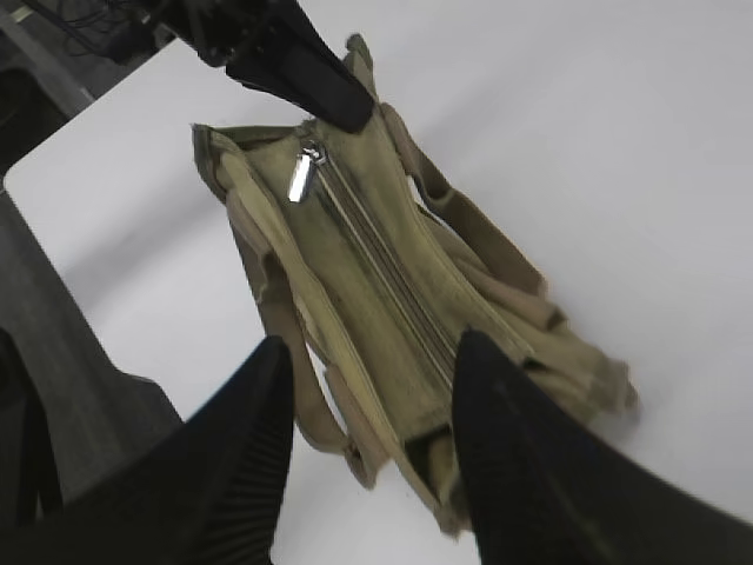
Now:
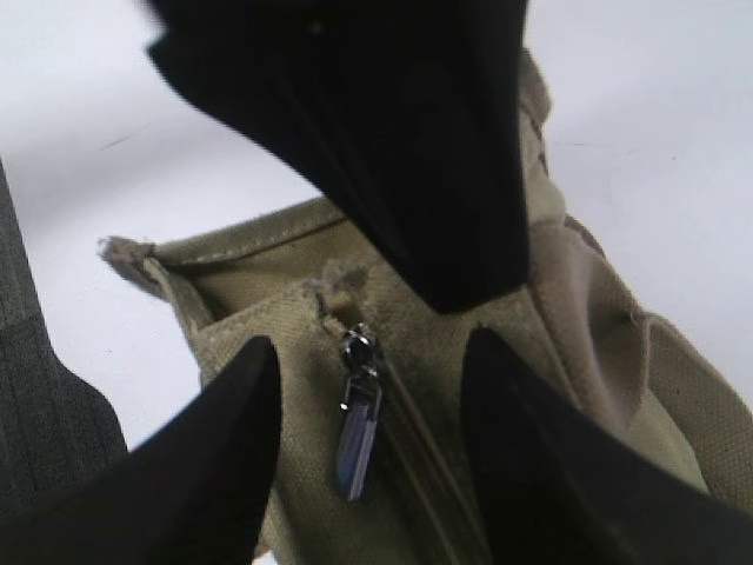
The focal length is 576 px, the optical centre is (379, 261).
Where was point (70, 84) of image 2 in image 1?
[97, 237]
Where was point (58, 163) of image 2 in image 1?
[98, 281]
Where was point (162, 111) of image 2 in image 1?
[156, 231]
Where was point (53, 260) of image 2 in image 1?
[105, 335]
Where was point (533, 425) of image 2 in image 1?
on the gripper
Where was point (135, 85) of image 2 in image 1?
[137, 223]
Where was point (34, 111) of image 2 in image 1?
[78, 259]
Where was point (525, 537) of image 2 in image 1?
on the gripper
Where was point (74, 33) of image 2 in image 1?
[95, 209]
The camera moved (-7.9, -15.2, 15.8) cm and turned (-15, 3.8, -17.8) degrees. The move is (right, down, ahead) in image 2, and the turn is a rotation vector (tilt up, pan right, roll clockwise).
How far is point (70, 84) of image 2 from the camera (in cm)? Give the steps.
Match in image 1: (97, 237)
Lens distortion: small
Corrected for the turn = (97, 237) rotated by (15, -3.8, 17.8) degrees = (75, -24)
Parallax in y = -24 − 84 = -108 px
Pixels from centre = -24 − 261 = -285 px
Depth = (focal length × move down − pixels from centre × move ahead) / parallax = (576 × (-15.2) − (-285) × 15.8) / (-108) = (-8755.2 − (-4503)) / (-108) = -4252.2 / (-108) = 39.4 cm
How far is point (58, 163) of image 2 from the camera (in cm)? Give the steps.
Match in image 1: (98, 281)
Lens distortion: small
Corrected for the turn = (98, 281) rotated by (15, -3.8, 17.8) degrees = (67, 26)
Parallax in y = 26 − 163 = -137 px
Pixels from centre = 26 − 261 = -235 px
Depth = (focal length × move down − pixels from centre × move ahead) / parallax = (576 × (-15.2) − (-235) × 15.8) / (-137) = (-8755.2 − (-3713)) / (-137) = -5042.2 / (-137) = 36.8 cm
